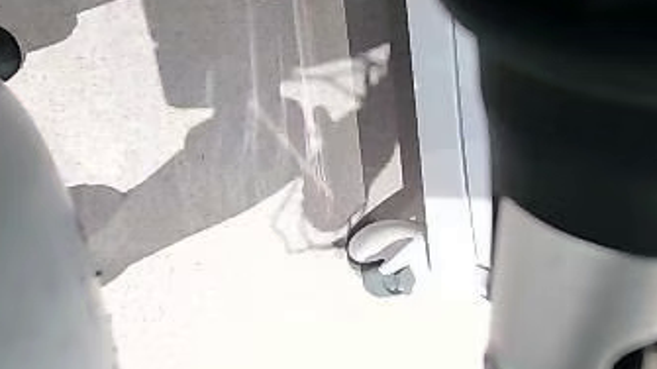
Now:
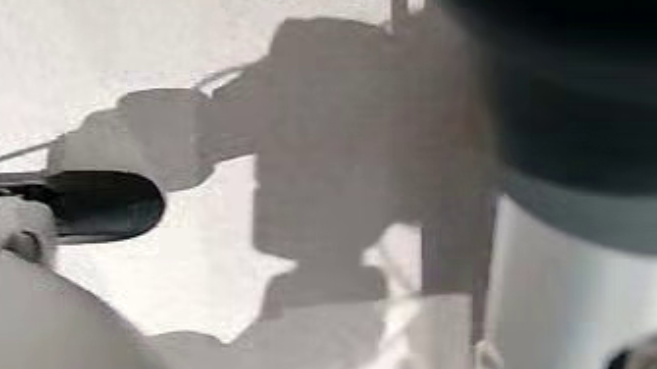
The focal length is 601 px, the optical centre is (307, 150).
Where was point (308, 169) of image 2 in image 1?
[171, 1]
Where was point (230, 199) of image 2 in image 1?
[95, 45]
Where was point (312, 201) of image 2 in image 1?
[181, 33]
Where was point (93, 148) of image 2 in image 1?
out of view
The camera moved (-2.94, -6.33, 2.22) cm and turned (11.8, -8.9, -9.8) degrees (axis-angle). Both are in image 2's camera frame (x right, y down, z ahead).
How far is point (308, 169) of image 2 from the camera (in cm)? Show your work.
In image 1: (171, 1)
Lens distortion: small
Without the rotation = (171, 1) rotated by (-11.8, 8.9, 9.8) degrees = (285, 117)
Disparity in y = 117 - 169 = -52 px
Pixels from centre = 117 - 150 = -33 px
Depth = (focal length * move down - pixels from centre * move ahead) / disparity = (601 * (-6.33) - (-33) * 2.22) / (-52) = (-3804.33 - (-73.26)) / (-52) = -3731.07 / (-52) = 71.8 cm
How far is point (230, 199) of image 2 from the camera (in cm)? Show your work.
In image 1: (95, 45)
Lens distortion: small
Without the rotation = (95, 45) rotated by (-11.8, 8.9, 9.8) degrees = (207, 146)
Disparity in y = 146 - 199 = -53 px
Pixels from centre = 146 - 150 = -4 px
Depth = (focal length * move down - pixels from centre * move ahead) / disparity = (601 * (-6.33) - (-4) * 2.22) / (-53) = (-3804.33 - (-8.88)) / (-53) = -3795.45 / (-53) = 71.6 cm
